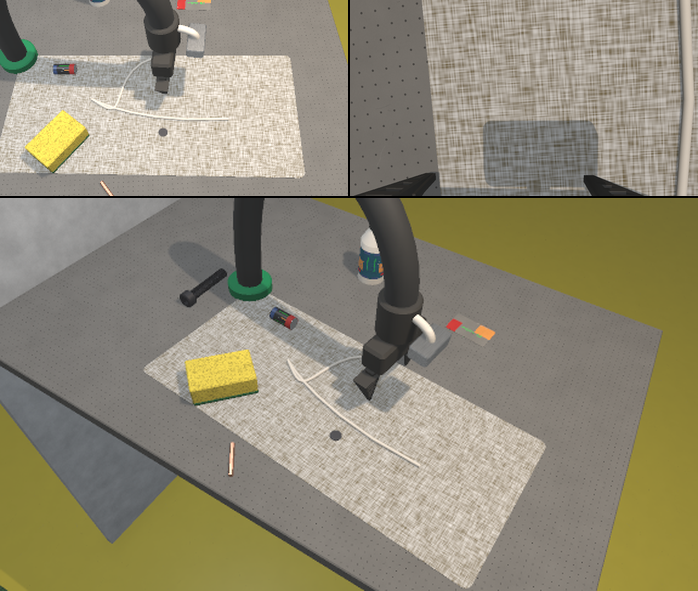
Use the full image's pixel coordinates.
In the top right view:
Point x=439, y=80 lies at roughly 0.138 meters from the camera.
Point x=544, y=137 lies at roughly 0.138 meters from the camera.
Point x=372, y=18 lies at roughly 0.138 meters from the camera.
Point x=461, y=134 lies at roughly 0.140 meters from the camera.
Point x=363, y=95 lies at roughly 0.142 meters from the camera.
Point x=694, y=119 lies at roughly 0.134 meters from the camera.
